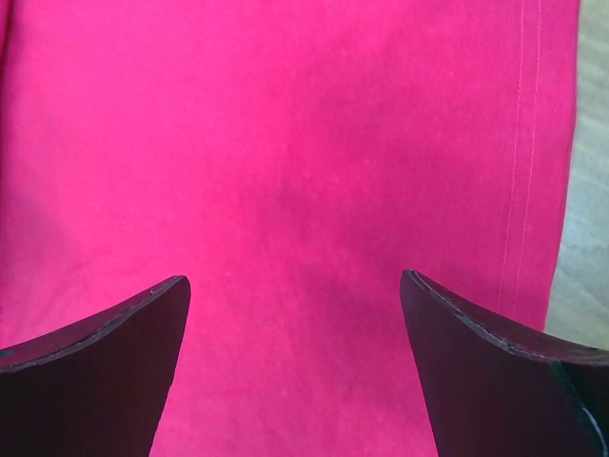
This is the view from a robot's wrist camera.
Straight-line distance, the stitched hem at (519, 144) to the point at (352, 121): 0.082 meters.
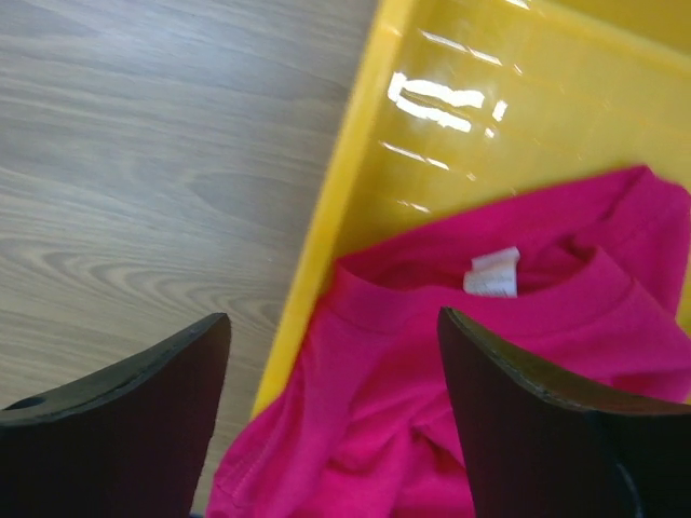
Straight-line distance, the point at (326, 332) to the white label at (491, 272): 0.107 meters.
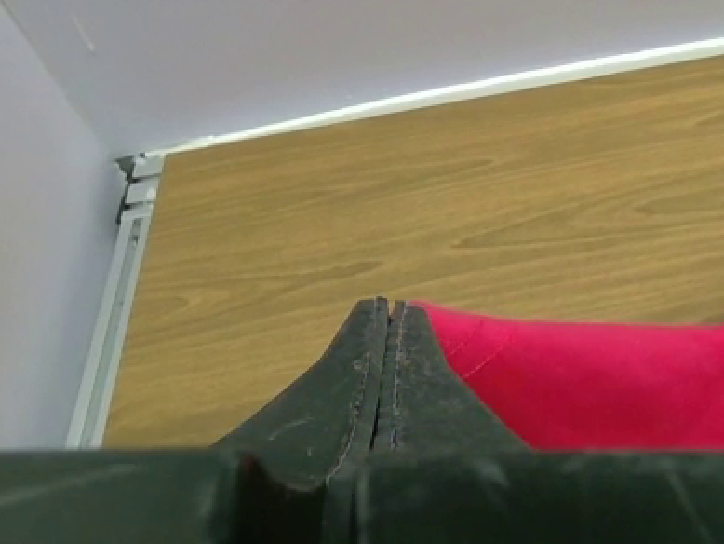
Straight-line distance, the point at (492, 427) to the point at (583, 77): 0.526 meters.
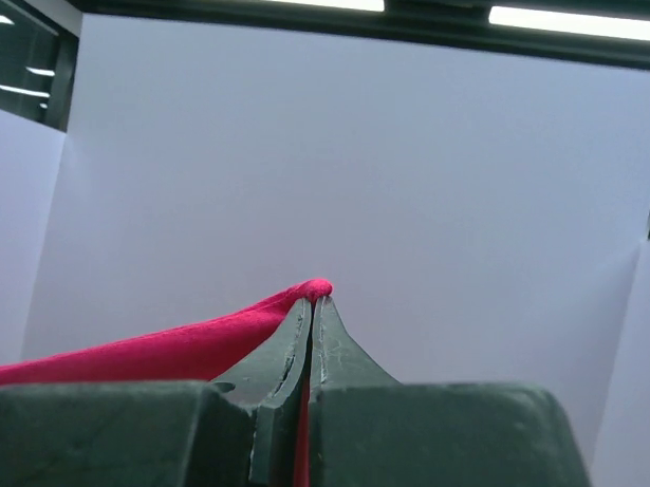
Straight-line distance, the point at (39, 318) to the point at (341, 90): 0.867 meters.
